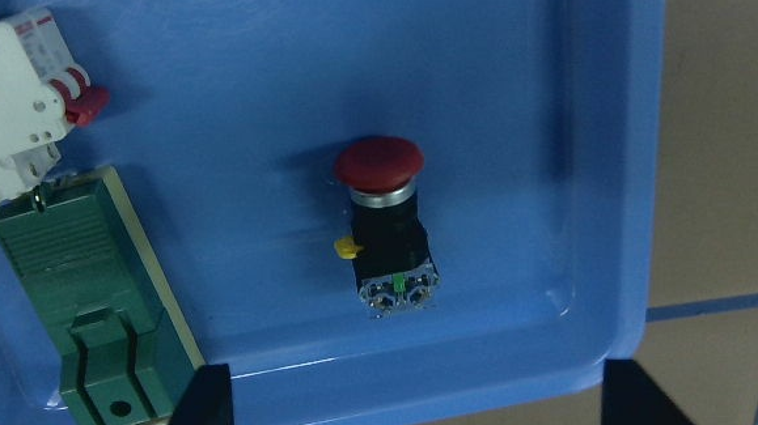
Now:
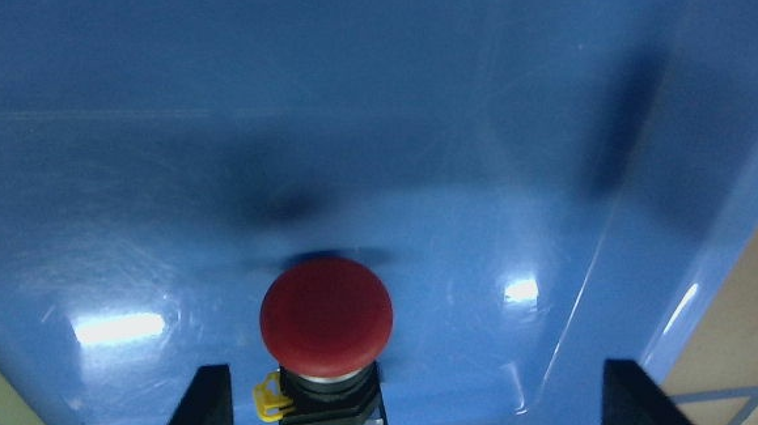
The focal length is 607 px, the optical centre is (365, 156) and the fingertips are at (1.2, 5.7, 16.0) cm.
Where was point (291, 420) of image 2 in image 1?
[363, 259]
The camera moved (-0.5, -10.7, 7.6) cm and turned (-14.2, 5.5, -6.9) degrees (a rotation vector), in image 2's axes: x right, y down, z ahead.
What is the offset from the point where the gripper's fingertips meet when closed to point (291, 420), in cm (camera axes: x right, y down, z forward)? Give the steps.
Same point in image 1: (363, 259)
Lens distortion: small
Corrected for the turn = (363, 259) rotated by (14.2, -5.5, 6.9) degrees = (301, 103)
Shift in y = 103 − 420 = -317 px
Pixels from centre = 103 − 156 = -53 px
Depth = (focal length × move down − pixels from centre × move ahead) / shift = (607 × (-10.7) − (-53) × 7.6) / (-317) = (-6494.9 − (-402.8)) / (-317) = -6092.1 / (-317) = 19.2 cm
Right of the camera = (x − centre x) × depth / focal length = (291 − 365) × 19.2 / 607 = -2.3 cm
Down from the camera = (y − centre y) × depth / focal length = (420 − 156) × 19.2 / 607 = 8.4 cm
From the fingertips = (right, down, depth) − fingertips = (-2.3, 8.4, 19.2) − (1.2, 5.7, 16.0) = (-3.5, 2.7, 3.2) cm
Between the fingers? no
